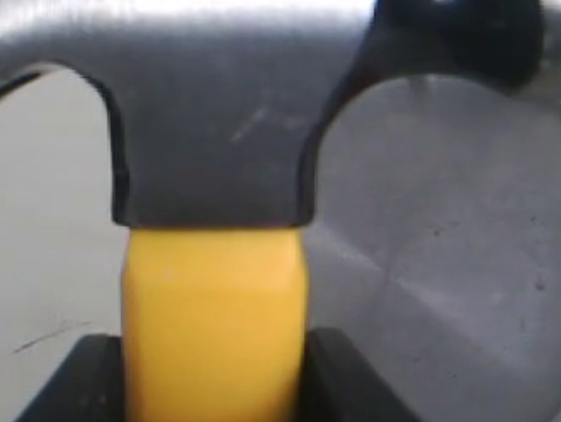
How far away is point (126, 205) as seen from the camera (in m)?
0.095

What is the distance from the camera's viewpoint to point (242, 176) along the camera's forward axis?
9.2cm

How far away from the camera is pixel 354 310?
37.0 centimetres

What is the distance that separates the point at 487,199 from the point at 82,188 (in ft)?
0.918

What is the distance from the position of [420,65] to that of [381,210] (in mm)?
296

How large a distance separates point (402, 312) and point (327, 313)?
0.035 meters

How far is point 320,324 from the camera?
37.7 cm

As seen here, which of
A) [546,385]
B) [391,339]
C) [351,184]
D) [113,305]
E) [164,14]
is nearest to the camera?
[164,14]

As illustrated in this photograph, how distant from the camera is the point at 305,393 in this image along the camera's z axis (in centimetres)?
10.6

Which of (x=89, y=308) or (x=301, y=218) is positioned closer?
(x=301, y=218)

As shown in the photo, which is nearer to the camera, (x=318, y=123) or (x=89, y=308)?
(x=318, y=123)

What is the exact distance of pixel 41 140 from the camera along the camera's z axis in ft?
1.943

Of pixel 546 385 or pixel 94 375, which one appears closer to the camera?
pixel 94 375

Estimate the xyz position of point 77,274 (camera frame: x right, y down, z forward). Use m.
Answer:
(-0.123, 0.039, 0.503)

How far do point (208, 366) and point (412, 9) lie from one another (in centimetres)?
4.6

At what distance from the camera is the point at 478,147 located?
36.8 cm

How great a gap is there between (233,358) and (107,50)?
0.038m

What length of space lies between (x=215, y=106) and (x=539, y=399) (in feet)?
0.815

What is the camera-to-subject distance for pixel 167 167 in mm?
92

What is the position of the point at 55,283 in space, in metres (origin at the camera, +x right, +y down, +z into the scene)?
(-0.139, 0.045, 0.513)

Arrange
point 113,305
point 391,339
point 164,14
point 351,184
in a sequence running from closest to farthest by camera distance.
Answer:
point 164,14 < point 391,339 < point 351,184 < point 113,305

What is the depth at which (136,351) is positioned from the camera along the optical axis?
0.097 metres

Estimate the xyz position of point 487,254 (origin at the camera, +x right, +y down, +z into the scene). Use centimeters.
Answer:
(8.2, 1.7, 34.9)
